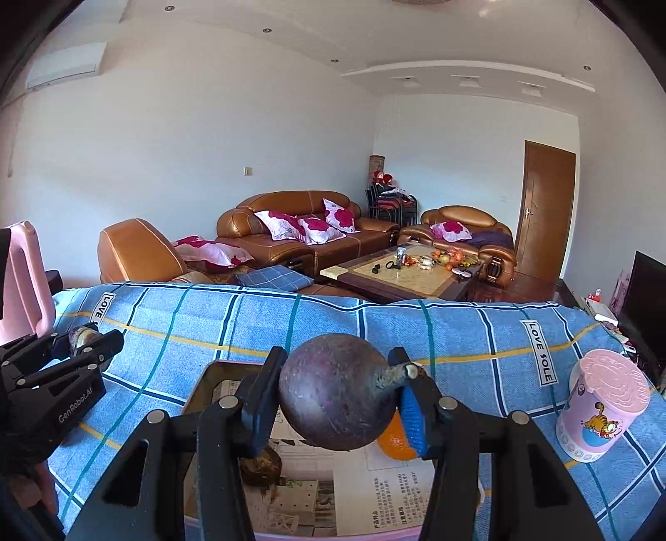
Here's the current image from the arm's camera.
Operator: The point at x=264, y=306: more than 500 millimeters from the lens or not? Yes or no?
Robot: No.
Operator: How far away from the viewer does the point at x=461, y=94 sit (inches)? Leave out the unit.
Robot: 115.0
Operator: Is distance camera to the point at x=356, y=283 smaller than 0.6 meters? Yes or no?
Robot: No.
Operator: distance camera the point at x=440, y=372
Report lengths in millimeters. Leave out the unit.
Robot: 248
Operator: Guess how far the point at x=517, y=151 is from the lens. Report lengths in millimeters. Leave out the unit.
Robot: 2784
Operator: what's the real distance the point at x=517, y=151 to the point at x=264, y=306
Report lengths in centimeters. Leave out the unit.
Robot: 435.3
